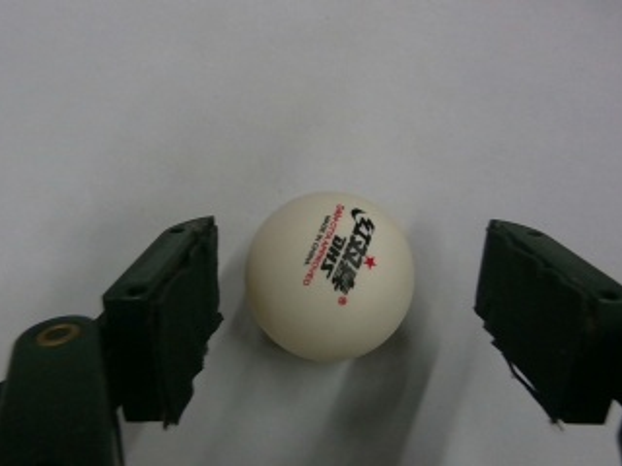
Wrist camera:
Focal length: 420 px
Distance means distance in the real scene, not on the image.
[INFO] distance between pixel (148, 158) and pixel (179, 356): 8 cm
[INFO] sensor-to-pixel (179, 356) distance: 7 cm
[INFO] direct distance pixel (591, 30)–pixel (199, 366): 19 cm
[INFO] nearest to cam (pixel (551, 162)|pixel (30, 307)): pixel (30, 307)
